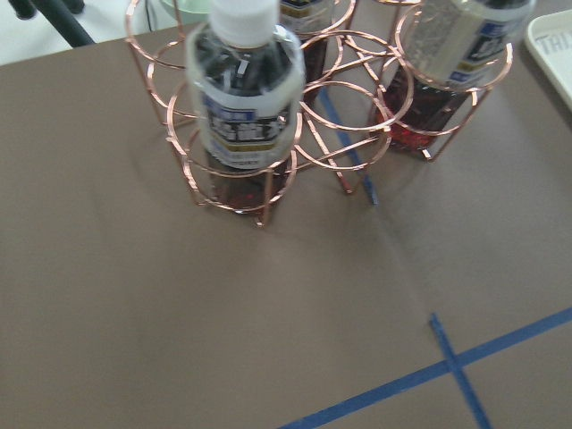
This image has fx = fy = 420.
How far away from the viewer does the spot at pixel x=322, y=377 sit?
326 mm
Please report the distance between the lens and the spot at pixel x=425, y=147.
391 mm
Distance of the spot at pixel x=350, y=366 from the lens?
329 mm
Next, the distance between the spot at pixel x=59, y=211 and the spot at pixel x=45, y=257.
42 mm
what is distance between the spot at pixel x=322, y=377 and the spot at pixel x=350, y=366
24 mm
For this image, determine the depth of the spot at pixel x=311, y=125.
404 mm
